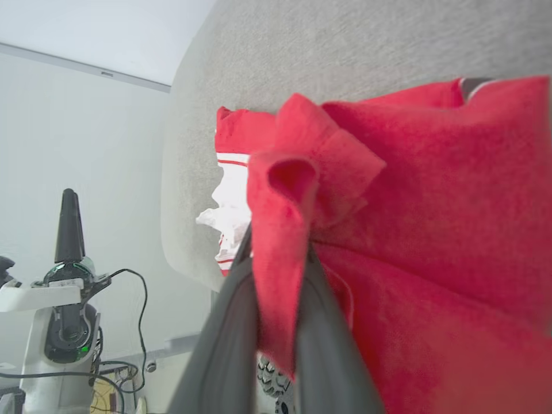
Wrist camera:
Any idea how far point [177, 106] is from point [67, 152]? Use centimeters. 70.5
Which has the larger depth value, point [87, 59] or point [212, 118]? point [87, 59]
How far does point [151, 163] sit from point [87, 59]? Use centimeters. 41.8
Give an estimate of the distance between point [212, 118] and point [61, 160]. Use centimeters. 91.3
